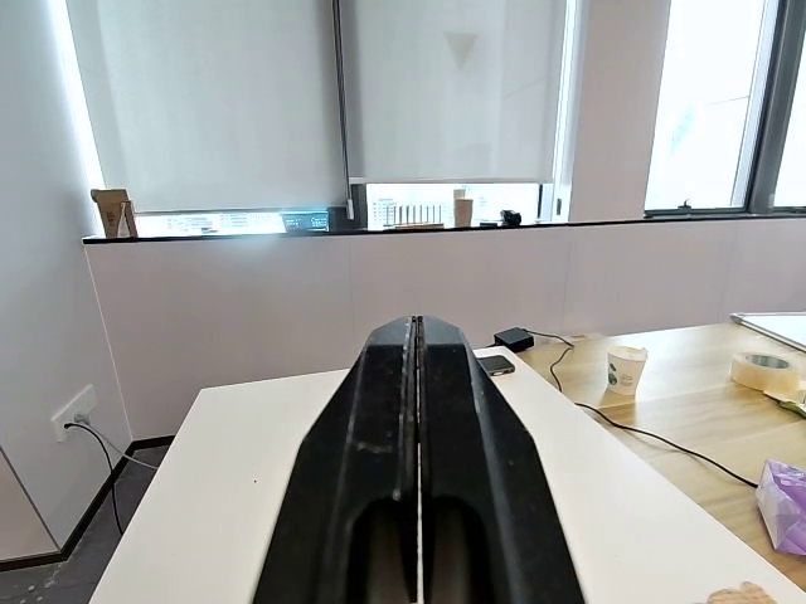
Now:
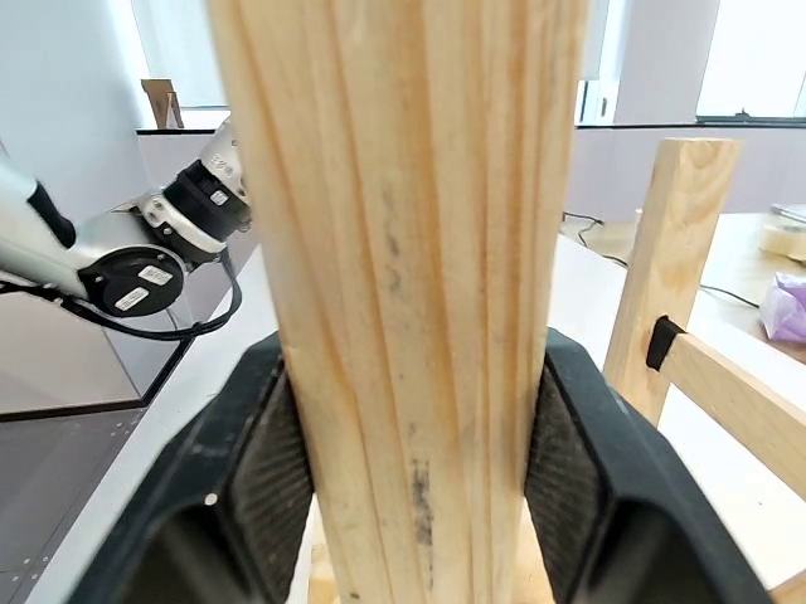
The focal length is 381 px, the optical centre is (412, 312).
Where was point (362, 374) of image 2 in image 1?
out of view
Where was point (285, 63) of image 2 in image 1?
out of view
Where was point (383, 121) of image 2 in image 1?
out of view
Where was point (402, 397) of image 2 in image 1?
out of view
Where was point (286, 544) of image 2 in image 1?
on the gripper
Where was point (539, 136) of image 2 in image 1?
out of view
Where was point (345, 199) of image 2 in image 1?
out of view
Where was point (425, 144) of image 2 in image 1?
out of view
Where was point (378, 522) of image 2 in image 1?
out of view
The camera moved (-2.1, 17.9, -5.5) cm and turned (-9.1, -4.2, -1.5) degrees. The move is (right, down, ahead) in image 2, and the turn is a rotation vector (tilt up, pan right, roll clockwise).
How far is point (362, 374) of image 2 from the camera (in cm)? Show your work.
Same point in image 1: out of view, so can't triangulate
Depth ≈ 6.4 cm
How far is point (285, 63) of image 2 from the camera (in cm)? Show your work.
Same point in image 1: out of view, so can't triangulate
Depth ≈ 5.2 cm
